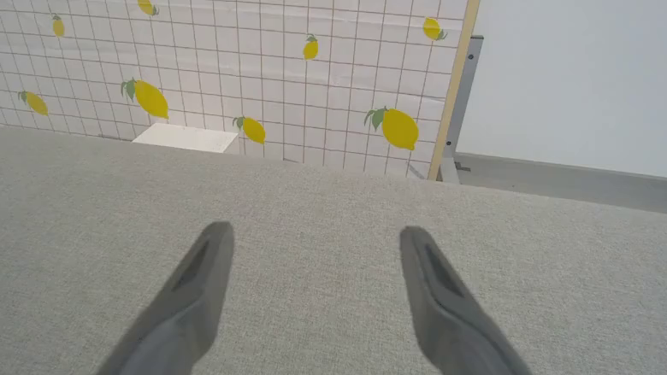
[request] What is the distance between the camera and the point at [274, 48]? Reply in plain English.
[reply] From where the picture was taken, the point at [274, 48] is about 32.1 in away.
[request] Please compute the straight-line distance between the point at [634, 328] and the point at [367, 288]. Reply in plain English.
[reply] As the crow flies, the point at [634, 328] to the point at [367, 288] is 6.9 in.
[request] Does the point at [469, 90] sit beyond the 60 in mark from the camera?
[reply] nope
